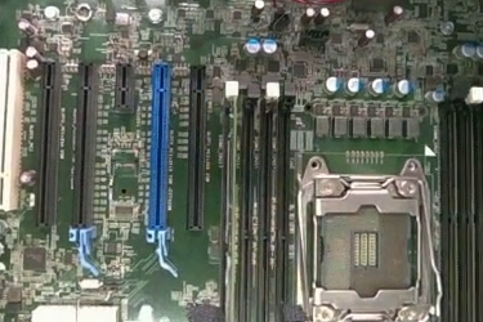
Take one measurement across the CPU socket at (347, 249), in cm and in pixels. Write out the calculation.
Physical size: about 7.7 cm
Edges: (299, 248), (433, 251)
Apparent size = sqrt((433 - 299)^2 + (251 - 248)^2) = 134 px
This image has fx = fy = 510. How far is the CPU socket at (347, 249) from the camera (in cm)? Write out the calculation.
Depth = focal length * physical size / apparent size = 510 * 7.7 / 134 = 29.3 cm
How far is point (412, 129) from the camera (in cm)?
28.8
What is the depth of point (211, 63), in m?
0.291
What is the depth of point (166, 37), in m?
0.291
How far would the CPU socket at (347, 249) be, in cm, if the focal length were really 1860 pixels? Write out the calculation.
Depth = focal length * physical size / apparent size = 1860 * 7.7 / 134 = 106.9 cm
